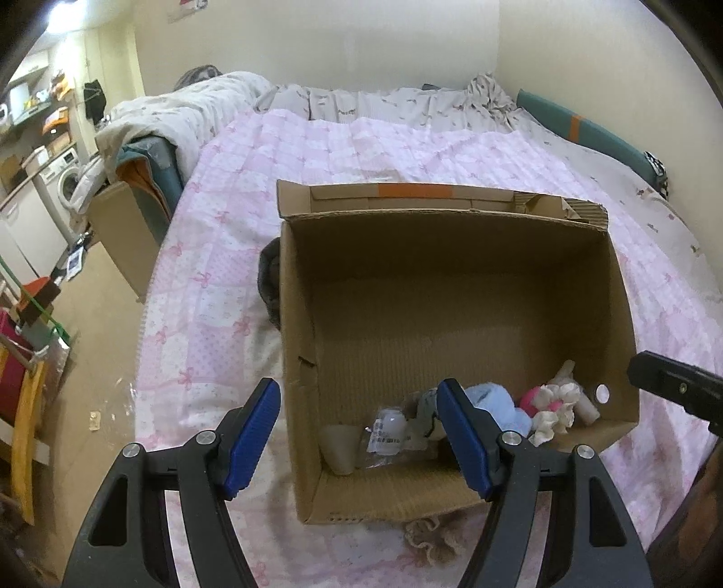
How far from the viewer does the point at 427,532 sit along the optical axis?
157 mm

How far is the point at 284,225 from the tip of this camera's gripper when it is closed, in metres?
0.102

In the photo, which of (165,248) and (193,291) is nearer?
(193,291)

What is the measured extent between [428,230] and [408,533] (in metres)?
0.232

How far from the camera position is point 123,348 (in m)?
0.832

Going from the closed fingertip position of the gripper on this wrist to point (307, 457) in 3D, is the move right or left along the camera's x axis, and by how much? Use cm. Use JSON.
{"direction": "left", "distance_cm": 3.2}

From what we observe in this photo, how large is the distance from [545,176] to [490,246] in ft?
1.909

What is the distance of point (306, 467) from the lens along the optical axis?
0.489 ft

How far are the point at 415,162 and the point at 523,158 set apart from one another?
39.3 cm

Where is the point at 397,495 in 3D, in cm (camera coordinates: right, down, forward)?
(2.5, 12.2, 15.0)

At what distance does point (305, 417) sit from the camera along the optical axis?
17.1 centimetres

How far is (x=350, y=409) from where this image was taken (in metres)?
0.227

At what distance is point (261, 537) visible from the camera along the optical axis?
0.159 metres

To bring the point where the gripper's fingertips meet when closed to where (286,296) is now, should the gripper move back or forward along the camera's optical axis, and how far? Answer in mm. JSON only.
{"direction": "forward", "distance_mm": 20}

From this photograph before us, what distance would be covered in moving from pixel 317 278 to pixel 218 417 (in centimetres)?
16.2

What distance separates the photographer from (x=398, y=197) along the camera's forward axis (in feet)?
1.079

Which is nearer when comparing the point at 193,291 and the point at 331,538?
the point at 331,538

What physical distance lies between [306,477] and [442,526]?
0.117m

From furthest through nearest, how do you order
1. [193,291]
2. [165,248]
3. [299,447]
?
[165,248] → [193,291] → [299,447]

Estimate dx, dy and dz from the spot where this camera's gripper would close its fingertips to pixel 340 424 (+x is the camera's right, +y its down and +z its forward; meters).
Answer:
(-0.015, 0.064, 0.092)

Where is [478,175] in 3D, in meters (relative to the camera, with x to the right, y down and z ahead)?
(0.263, -0.290, 0.521)

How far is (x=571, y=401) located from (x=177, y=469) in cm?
24.1

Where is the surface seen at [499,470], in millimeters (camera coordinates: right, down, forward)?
(41, 47, 63)

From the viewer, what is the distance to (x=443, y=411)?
104mm

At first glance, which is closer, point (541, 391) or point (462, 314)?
point (541, 391)

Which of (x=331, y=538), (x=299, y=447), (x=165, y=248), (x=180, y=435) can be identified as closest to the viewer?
(x=299, y=447)

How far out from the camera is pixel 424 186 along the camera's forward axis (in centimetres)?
32.8
